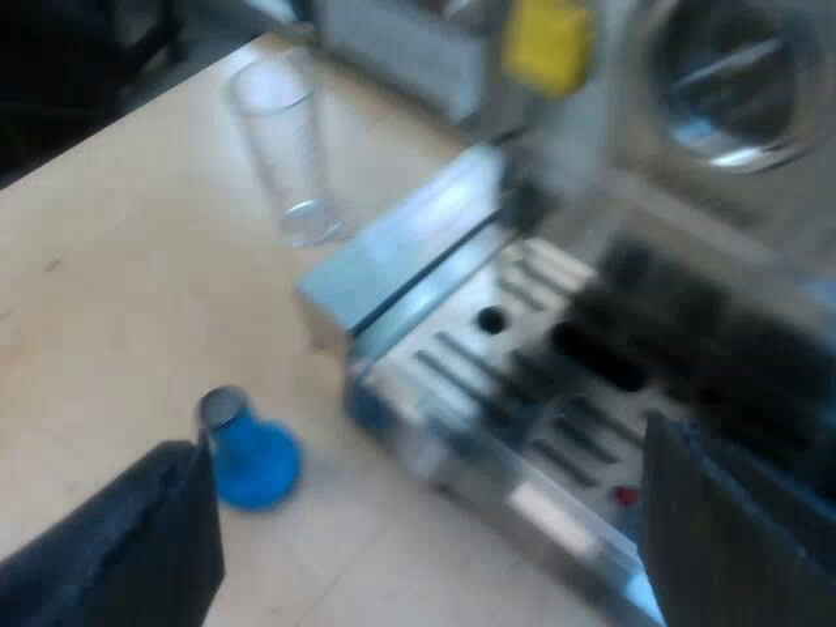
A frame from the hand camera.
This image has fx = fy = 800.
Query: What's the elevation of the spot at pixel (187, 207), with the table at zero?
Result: approximately 0.000 metres
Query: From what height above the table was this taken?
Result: approximately 0.396 metres
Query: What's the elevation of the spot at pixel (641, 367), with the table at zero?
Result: approximately 0.057 metres
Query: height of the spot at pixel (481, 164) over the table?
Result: approximately 0.050 metres
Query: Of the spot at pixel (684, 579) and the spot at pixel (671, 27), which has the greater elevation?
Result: the spot at pixel (684, 579)
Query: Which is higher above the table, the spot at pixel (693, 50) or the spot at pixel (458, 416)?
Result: the spot at pixel (693, 50)
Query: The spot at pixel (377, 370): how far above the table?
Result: approximately 0.056 metres
